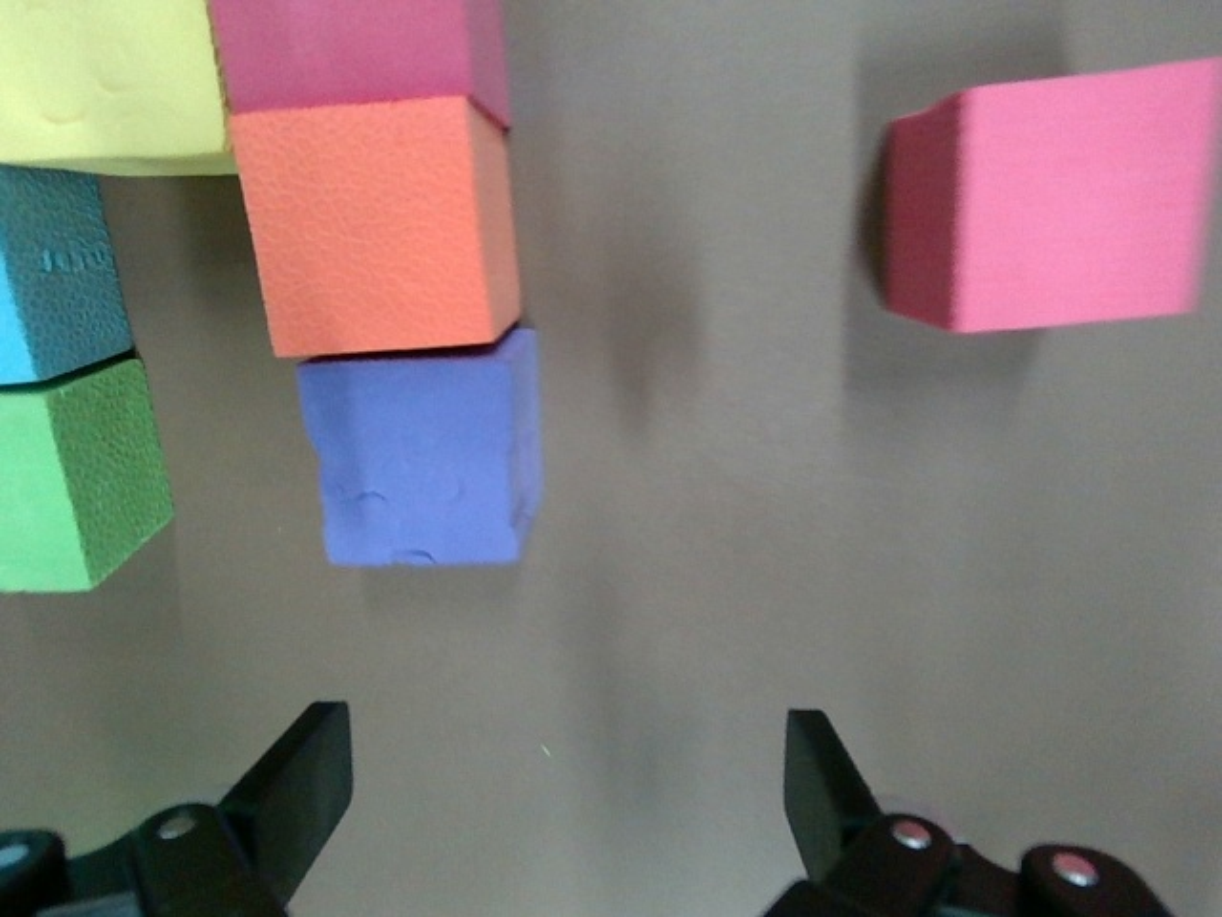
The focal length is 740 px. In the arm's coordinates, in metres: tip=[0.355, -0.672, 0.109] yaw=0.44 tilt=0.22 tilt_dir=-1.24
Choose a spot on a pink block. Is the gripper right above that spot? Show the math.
Pink block: pixel (1051, 201)
Spot straight below the gripper: (596, 540)
Error right in the image ~ 0.119 m
Error up in the image ~ 0.113 m
Image right, in the arm's axes = (cos(yaw), sin(yaw)) = (cos(0.44), sin(0.44)) = (0.905, 0.426)
Image up, in the arm's axes = (-sin(yaw), cos(yaw)) = (-0.426, 0.905)
Move = error right * image right + error up * image up = 0.119 * (0.905, 0.426) + 0.113 * (-0.426, 0.905) = (0.060, 0.153) m
Target = tip + move = (0.355, -0.672) + (0.060, 0.153) = (0.415, -0.519) m
Distance to move = sqrt(0.060**2 + 0.153**2) = 0.164 m
Lined up (within 0.02 m)? 0.164 >= 0.02, so no
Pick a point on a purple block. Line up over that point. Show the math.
Purple block: pixel (426, 438)
Spot straight below the gripper: (596, 540)
Error right in the image ~ -0.040 m
Error up in the image ~ 0.058 m
Image right, in the arm's axes = (cos(yaw), sin(yaw)) = (cos(0.44), sin(0.44)) = (0.905, 0.426)
Image up, in the arm's axes = (-sin(yaw), cos(yaw)) = (-0.426, 0.905)
Move = error right * image right + error up * image up = -0.040 * (0.905, 0.426) + 0.058 * (-0.426, 0.905) = (-0.061, 0.035) m
Target = tip + move = (0.355, -0.672) + (-0.061, 0.035) = (0.294, -0.637) m
Distance to move = sqrt((-0.061)**2 + 0.035**2) = 0.070 m
Lined up already (within 0.02 m)? 0.070 >= 0.02, so no
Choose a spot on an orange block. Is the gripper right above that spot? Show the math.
Orange block: pixel (379, 205)
Spot straight below the gripper: (596, 540)
Error right in the image ~ -0.048 m
Error up in the image ~ 0.117 m
Image right, in the arm's axes = (cos(yaw), sin(yaw)) = (cos(0.44), sin(0.44)) = (0.905, 0.426)
Image up, in the arm's axes = (-sin(yaw), cos(yaw)) = (-0.426, 0.905)
Move = error right * image right + error up * image up = -0.048 * (0.905, 0.426) + 0.117 * (-0.426, 0.905) = (-0.093, 0.085) m
Target = tip + move = (0.355, -0.672) + (-0.093, 0.085) = (0.262, -0.587) m
Distance to move = sqrt((-0.093)**2 + 0.085**2) = 0.126 m
Lined up (within 0.02 m)? 0.126 >= 0.02, so no
